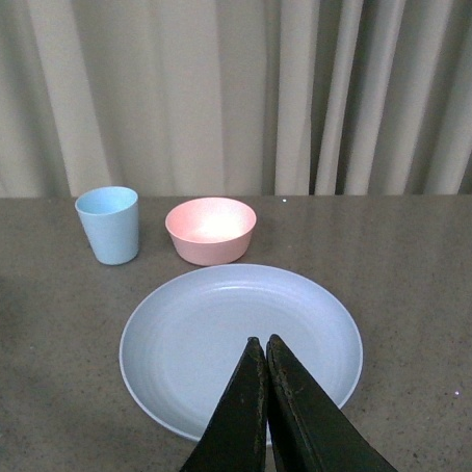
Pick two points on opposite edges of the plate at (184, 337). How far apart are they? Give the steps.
Real size ≈ 22.0 cm
Opposite edges: (122, 372), (352, 319)
Size in pixels = √((352 - 122)² + (372 - 319)²) = 236 px
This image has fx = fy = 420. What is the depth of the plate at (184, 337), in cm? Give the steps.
Depth = focal length · real size / size in pixels = 420 · 22.0 / 236 = 39.2 cm
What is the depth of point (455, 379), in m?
0.382
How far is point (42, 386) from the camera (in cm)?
38.2
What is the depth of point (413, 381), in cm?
38.1
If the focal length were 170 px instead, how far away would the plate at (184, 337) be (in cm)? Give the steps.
Depth = focal length · real size / size in pixels = 170 · 22.0 / 236 = 15.8 cm
